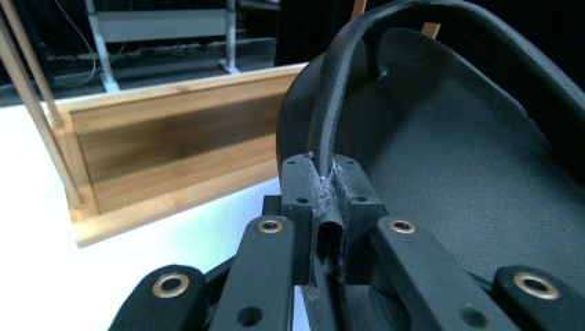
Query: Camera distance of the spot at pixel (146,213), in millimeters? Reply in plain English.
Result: Relative to the camera, the spot at pixel (146,213) sits at a depth of 255 mm.
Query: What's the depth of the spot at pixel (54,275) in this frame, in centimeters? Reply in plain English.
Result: The spot at pixel (54,275) has a depth from the camera of 21.3 cm.
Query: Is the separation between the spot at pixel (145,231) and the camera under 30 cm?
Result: yes
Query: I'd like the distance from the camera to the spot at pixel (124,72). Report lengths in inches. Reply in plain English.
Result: The distance from the camera to the spot at pixel (124,72) is 71.7 in.
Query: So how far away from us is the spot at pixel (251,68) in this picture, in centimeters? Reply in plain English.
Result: In camera coordinates, the spot at pixel (251,68) has a depth of 211.1 cm.
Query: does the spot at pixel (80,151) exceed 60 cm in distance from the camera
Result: no
